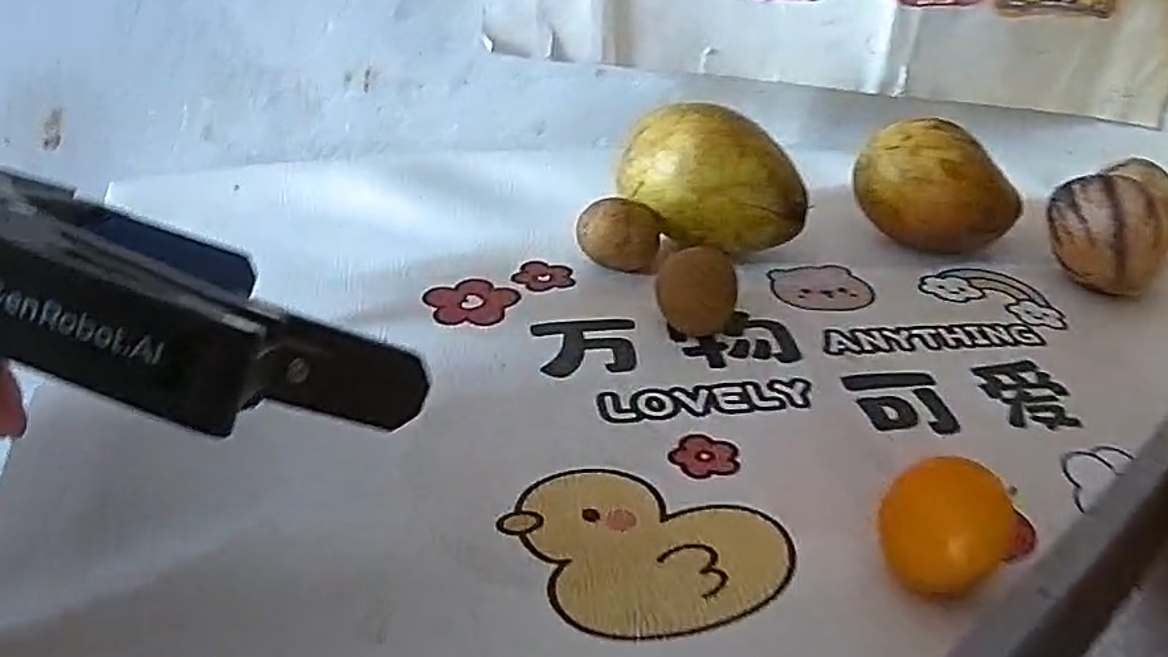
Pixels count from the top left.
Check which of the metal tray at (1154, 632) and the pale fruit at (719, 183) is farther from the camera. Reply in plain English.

For the metal tray at (1154, 632) versus the pale fruit at (719, 183), the deeper object is the pale fruit.

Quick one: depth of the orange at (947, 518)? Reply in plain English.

The depth of the orange at (947, 518) is 22.1 cm.

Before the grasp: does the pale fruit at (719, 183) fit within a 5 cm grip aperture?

no

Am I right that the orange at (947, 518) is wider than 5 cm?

no

